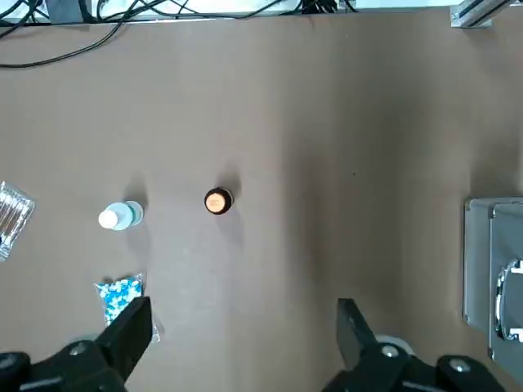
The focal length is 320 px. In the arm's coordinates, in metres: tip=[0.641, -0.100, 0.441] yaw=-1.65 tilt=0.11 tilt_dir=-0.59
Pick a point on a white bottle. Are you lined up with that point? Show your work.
White bottle: pixel (120, 216)
Where the gripper would land: (249, 220)
Gap right in the picture ~ -0.207 m
Gap up in the picture ~ 0.016 m
Picture right, in the arm's axes = (cos(yaw), sin(yaw)) = (cos(-1.65), sin(-1.65)) = (-0.079, -0.997)
Picture up, in the arm's axes = (-sin(yaw), cos(yaw)) = (0.997, -0.079)
Move = gap right * picture right + gap up * picture up = -0.207 * (-0.079, -0.997) + 0.016 * (0.997, -0.079) = (0.032, 0.205) m
New position = tip + move = (0.641, -0.100) + (0.032, 0.205) = (0.673, 0.105) m
Distance to move = sqrt(0.032**2 + 0.205**2) = 0.207 m
Lined up (within 0.02 m)? 0.207 >= 0.02, so no
